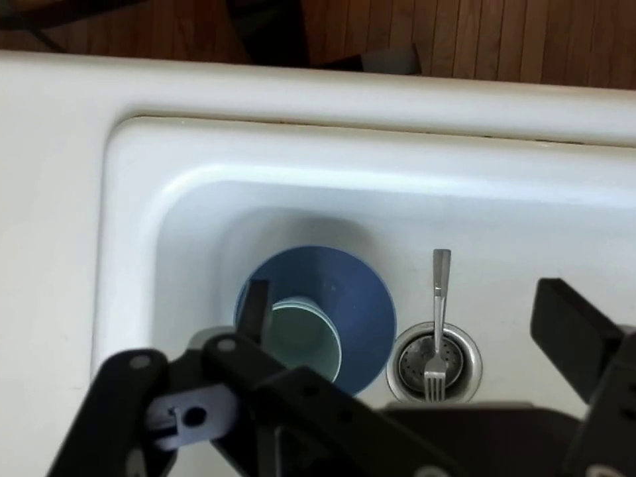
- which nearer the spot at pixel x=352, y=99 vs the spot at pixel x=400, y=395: spot at pixel x=352, y=99
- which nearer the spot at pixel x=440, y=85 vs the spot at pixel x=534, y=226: spot at pixel x=440, y=85
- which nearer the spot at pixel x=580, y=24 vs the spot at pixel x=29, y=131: spot at pixel x=29, y=131
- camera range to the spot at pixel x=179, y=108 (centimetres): 38.6
